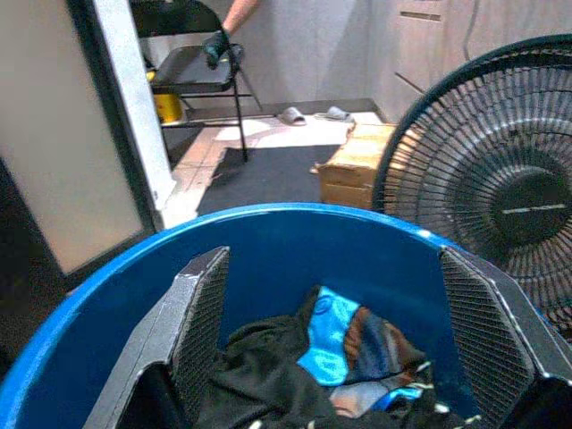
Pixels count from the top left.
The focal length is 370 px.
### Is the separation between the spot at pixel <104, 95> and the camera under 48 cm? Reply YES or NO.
NO

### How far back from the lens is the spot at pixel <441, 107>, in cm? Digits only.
38.4

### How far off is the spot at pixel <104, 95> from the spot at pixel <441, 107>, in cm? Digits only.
84.5

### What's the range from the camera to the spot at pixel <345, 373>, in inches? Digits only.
12.5

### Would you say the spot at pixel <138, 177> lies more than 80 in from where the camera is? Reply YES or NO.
NO

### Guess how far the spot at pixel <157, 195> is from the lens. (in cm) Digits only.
114.6

